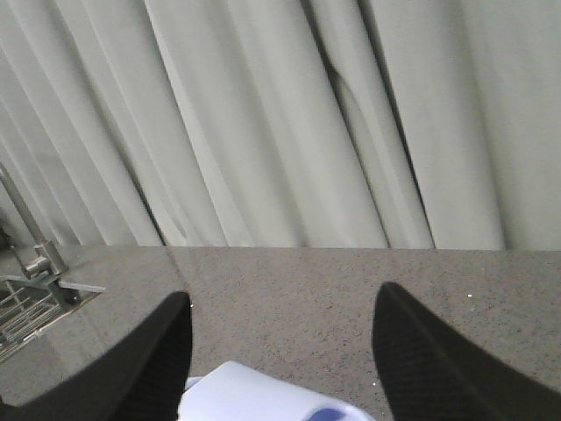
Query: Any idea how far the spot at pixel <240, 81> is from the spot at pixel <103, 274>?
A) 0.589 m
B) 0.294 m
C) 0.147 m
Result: A
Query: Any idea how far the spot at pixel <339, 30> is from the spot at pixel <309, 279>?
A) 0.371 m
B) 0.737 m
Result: A
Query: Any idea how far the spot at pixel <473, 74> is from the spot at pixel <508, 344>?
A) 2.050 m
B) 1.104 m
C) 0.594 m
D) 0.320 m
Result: D
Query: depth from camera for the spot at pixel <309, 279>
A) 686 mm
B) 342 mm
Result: A
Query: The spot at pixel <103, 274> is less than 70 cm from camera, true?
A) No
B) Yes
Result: A
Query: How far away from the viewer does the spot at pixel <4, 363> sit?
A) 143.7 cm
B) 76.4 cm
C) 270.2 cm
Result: B
